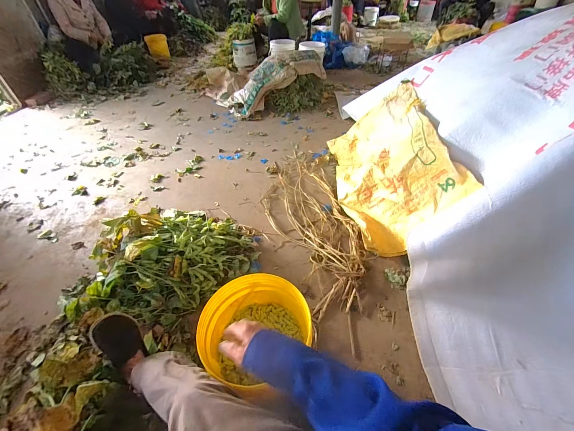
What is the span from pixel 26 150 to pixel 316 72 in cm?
204.0

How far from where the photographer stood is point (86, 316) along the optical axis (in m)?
0.838

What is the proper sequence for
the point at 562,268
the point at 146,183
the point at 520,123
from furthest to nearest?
the point at 146,183 > the point at 520,123 > the point at 562,268

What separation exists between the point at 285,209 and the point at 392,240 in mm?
476

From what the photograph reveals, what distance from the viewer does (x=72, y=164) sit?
149.7 cm

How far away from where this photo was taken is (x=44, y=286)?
96.6 cm

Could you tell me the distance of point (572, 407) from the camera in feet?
2.048

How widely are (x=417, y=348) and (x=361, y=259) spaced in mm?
328

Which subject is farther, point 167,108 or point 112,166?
point 167,108

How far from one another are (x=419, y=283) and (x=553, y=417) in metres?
0.404

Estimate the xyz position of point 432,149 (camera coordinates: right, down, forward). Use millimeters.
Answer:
(516, -232, 908)

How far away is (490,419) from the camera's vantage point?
2.075 feet

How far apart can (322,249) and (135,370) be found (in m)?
0.683

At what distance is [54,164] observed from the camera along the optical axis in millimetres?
1487

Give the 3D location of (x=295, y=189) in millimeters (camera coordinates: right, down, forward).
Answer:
(43, -130, 1287)

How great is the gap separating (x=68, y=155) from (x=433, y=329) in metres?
2.062

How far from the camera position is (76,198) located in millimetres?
1303

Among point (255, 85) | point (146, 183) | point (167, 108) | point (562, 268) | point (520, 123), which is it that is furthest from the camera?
point (167, 108)

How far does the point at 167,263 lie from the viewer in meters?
0.881

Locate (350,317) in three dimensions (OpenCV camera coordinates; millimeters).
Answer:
(205, 327, 824)

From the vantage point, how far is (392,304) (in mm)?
856

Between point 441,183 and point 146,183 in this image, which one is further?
point 146,183

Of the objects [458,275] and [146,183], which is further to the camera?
[146,183]
